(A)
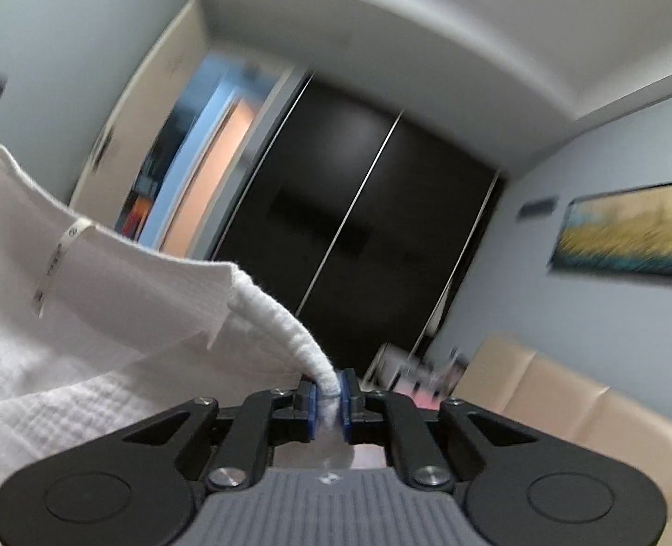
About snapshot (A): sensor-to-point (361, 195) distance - 8 ft
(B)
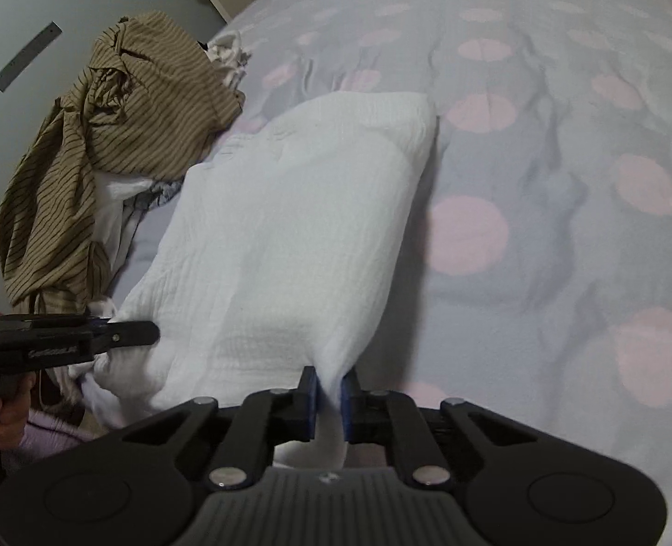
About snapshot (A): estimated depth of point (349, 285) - 8 ft
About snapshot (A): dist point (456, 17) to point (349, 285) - 7 ft
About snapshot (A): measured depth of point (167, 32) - 6 ft
